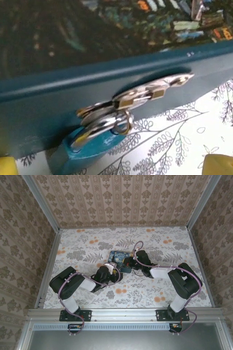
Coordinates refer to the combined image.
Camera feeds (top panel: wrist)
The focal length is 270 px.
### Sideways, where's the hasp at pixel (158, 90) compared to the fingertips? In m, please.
right 0.012 m

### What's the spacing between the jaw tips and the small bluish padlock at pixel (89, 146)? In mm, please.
13 mm

